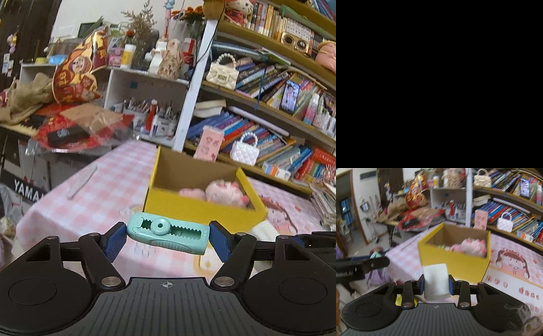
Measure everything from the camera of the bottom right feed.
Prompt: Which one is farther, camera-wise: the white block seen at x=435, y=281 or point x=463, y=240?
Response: point x=463, y=240

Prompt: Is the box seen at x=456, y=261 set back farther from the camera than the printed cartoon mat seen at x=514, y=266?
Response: no

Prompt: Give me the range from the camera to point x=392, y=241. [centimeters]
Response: roughly 140.7 cm

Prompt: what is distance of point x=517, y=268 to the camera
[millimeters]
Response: roughly 344 mm

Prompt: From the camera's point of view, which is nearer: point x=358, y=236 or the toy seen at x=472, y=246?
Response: the toy seen at x=472, y=246

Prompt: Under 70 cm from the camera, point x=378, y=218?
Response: no

